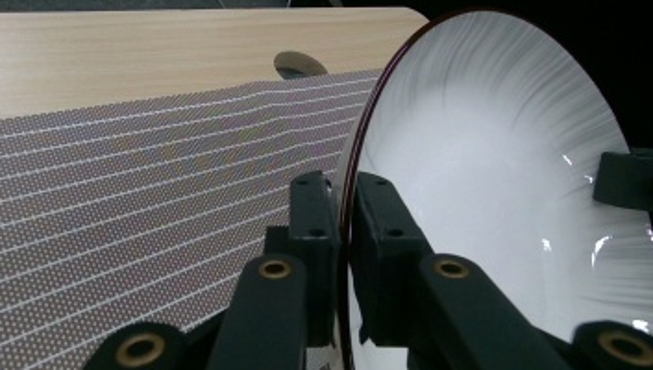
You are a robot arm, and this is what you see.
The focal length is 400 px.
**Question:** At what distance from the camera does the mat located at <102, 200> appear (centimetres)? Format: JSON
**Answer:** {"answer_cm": 19.8}

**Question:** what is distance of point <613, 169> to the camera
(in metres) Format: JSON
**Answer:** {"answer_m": 0.188}

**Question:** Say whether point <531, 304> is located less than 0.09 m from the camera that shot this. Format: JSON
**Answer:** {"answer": false}

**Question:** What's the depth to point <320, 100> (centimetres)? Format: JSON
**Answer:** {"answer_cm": 32.2}

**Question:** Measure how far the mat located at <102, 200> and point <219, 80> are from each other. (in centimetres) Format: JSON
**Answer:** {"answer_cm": 12.7}

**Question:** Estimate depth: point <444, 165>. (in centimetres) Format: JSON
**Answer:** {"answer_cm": 16.5}

